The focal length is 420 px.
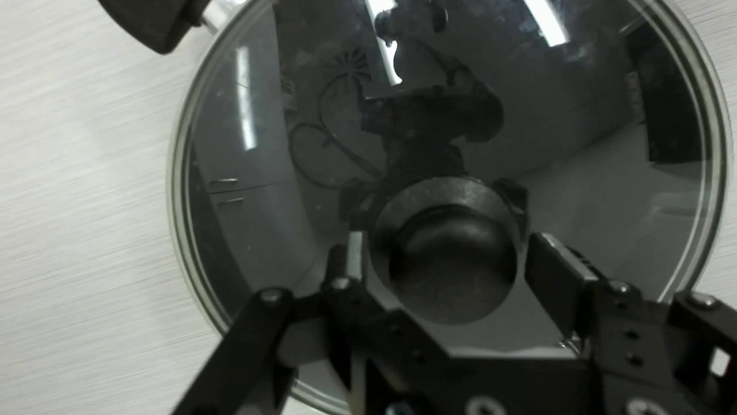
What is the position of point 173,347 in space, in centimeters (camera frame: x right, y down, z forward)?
(-16.6, 11.6, 35.6)

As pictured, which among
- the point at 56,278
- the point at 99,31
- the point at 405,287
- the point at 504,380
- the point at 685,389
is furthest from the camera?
the point at 56,278

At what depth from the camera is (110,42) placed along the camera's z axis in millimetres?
278

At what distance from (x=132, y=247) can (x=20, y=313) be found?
12.5 cm

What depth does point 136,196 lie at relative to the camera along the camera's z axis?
31.1cm

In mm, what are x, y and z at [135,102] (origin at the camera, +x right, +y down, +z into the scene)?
(-159, -72, 288)

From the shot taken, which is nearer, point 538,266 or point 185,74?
point 538,266

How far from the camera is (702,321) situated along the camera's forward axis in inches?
4.27

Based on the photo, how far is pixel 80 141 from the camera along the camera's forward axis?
11.77 inches

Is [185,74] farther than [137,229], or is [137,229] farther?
[137,229]

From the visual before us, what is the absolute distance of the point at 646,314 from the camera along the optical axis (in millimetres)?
112

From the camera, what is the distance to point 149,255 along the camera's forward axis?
32.8cm

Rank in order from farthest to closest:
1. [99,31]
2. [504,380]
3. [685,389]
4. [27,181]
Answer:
[27,181] → [99,31] → [685,389] → [504,380]

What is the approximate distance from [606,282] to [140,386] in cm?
39.0

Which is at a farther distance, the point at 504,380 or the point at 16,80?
the point at 16,80

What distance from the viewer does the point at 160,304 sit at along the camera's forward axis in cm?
34.2

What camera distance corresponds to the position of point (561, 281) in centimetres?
14.2

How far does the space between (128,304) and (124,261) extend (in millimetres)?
38

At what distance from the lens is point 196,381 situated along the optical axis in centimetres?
8.6

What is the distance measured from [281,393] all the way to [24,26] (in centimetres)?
31.2

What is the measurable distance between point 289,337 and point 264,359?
0.64 inches

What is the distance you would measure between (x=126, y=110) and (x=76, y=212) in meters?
0.09

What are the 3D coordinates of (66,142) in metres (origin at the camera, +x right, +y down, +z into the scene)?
(-0.215, -0.048, 0.300)
